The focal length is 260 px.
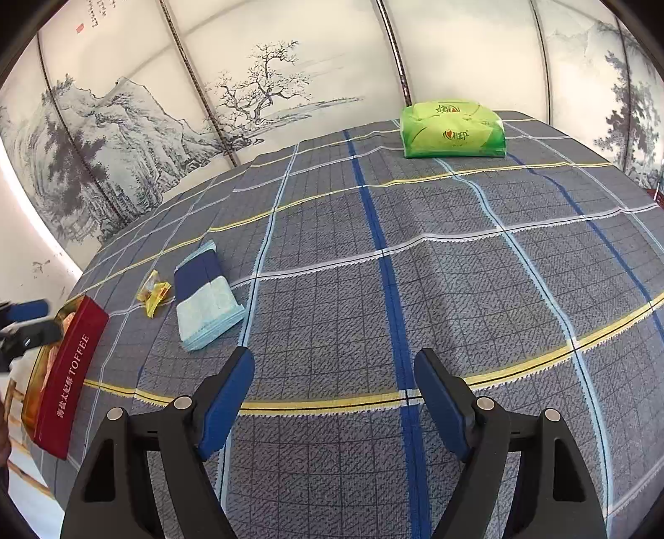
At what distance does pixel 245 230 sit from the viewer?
283mm

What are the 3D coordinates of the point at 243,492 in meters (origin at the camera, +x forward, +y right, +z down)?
(0.093, -0.048, 0.118)

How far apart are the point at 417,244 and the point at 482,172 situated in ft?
0.478

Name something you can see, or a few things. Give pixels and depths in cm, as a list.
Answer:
- bench (458,269): 15.9 cm

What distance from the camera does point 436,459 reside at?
3.39 inches

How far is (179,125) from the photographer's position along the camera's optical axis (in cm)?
54.7

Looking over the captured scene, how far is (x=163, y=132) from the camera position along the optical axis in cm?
54.7

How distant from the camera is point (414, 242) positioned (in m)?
0.189

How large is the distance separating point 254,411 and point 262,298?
88 millimetres

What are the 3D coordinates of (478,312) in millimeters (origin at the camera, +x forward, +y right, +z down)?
(133, 86, 24)

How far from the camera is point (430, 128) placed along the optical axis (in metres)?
0.261

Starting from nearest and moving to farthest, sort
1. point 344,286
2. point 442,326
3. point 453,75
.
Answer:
point 442,326, point 344,286, point 453,75

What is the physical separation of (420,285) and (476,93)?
0.660 m

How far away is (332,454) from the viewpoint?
0.335 ft

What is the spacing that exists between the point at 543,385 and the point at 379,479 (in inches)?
3.73

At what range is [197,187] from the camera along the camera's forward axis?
53.6cm

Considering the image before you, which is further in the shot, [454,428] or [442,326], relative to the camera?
[442,326]

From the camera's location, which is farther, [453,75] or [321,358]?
[453,75]
